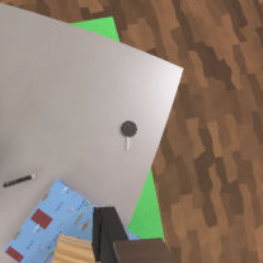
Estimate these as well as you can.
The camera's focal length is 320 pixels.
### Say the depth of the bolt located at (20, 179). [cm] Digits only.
47.4

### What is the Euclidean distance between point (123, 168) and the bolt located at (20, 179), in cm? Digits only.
16.4

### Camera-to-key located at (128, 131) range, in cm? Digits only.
52.3

